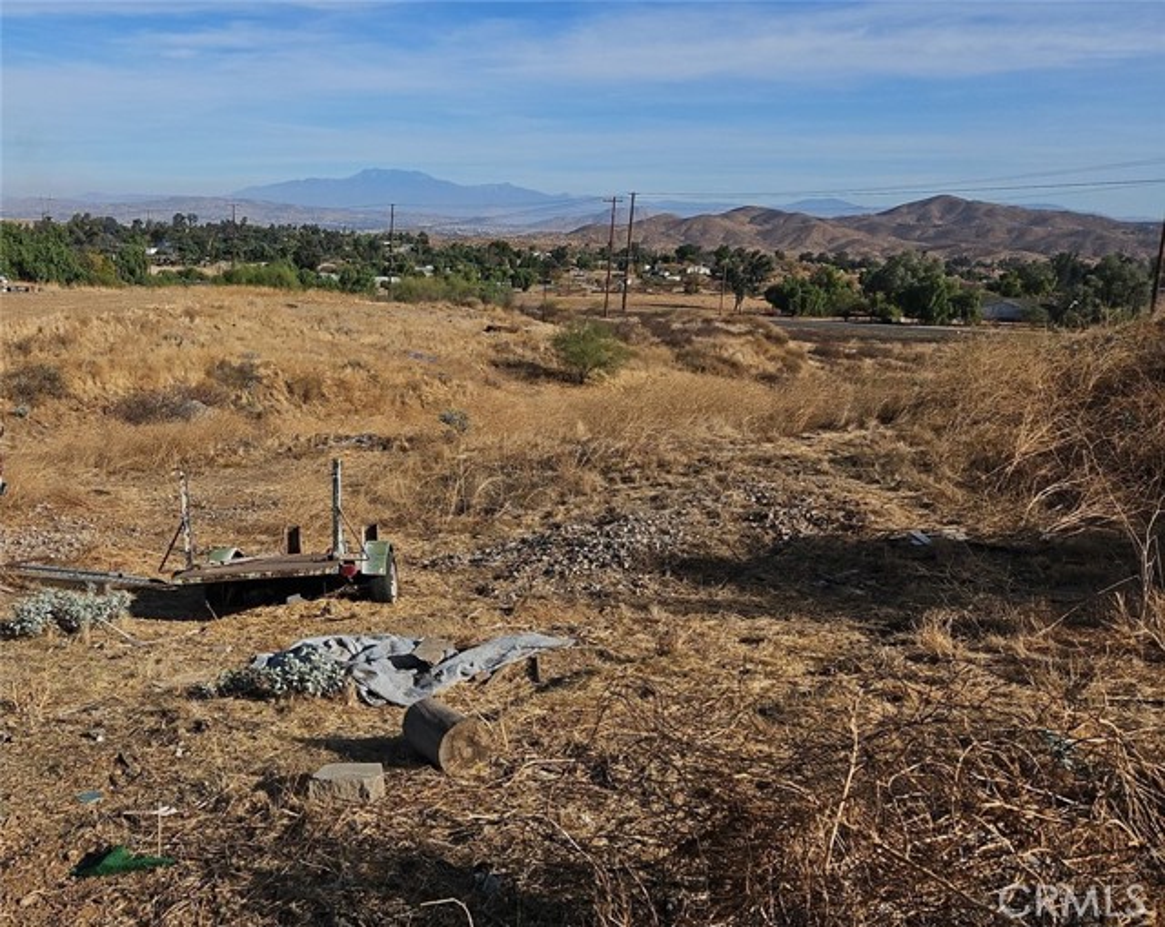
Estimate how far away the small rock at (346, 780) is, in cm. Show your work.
Edges: (307, 784), (385, 784)
True span ~ 32.1 cm
Span in the image = 385 - 307 = 78 px
Focal length ~ 1020 px
Distance = focal length * true span / span in the image = 1020 * 32.1 / 78 = 419.8 cm
